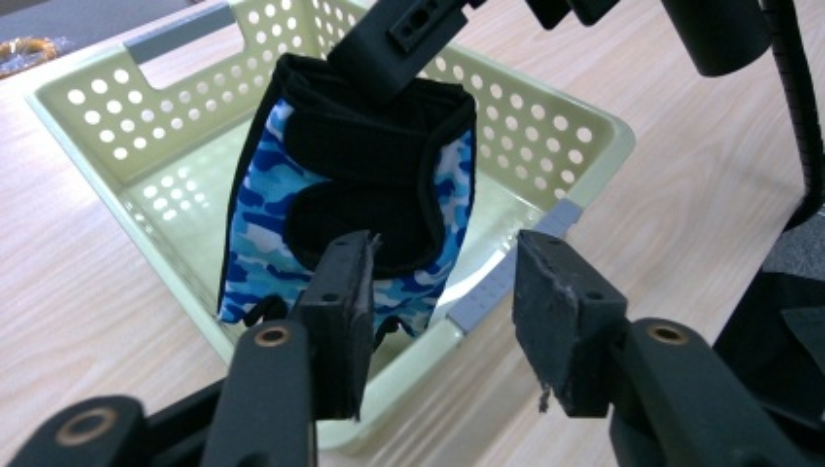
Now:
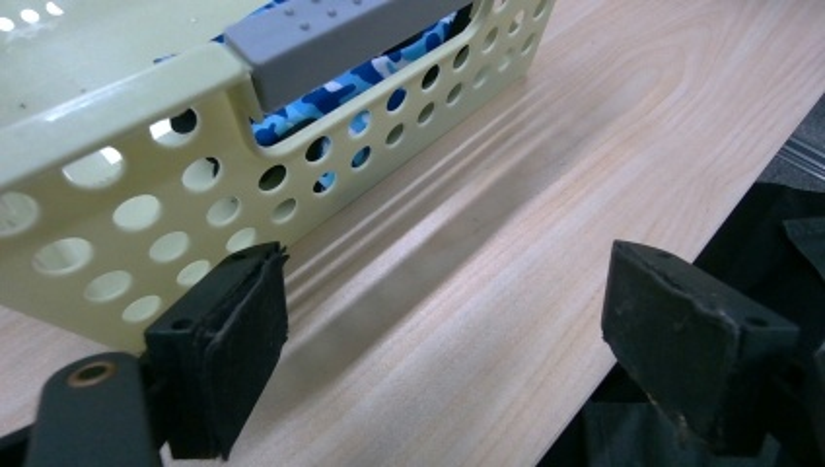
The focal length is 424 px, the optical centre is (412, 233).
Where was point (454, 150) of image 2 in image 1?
hidden
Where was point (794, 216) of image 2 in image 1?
[790, 306]
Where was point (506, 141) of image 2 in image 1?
hidden
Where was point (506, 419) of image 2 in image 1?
out of view
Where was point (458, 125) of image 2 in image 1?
hidden
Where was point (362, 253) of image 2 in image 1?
[474, 378]
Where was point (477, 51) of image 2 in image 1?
hidden
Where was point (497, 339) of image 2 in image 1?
[569, 435]
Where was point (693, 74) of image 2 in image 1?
[686, 220]
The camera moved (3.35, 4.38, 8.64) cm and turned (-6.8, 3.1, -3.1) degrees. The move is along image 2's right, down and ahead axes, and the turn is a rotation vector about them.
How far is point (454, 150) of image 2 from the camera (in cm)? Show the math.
In image 1: hidden, so can't triangulate
Estimated depth: about 17.1 cm
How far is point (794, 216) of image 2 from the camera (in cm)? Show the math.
In image 1: (790, 306)
Lens distortion: small
With the camera's turn undone = (790, 306) rotated by (6.8, -3.1, 3.1) degrees = (743, 271)
Disparity in y = 271 - 216 = 55 px
Pixels from centre = 271 - 233 = 38 px
Depth = (focal length * move down - pixels from centre * move ahead) / disparity = (424 * 4.38 - 38 * 8.64) / 55 = (1857.12 - 328.32) / 55 = 1528.8 / 55 = 27.8 cm
